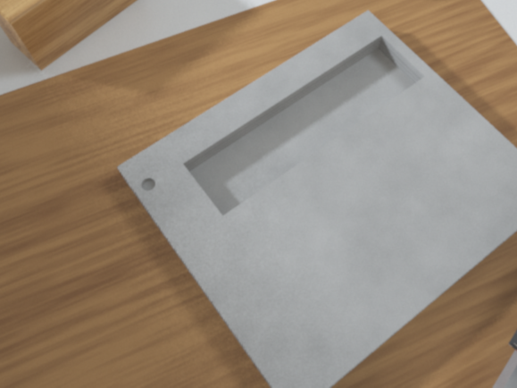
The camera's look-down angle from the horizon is 67 deg.
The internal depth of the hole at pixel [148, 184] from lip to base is 4 mm.
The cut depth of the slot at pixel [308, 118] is 15 mm.
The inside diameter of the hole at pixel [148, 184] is 9 mm.
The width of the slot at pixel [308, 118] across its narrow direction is 45 mm.
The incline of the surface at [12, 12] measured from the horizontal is 0 deg.
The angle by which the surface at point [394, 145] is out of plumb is 90 deg.
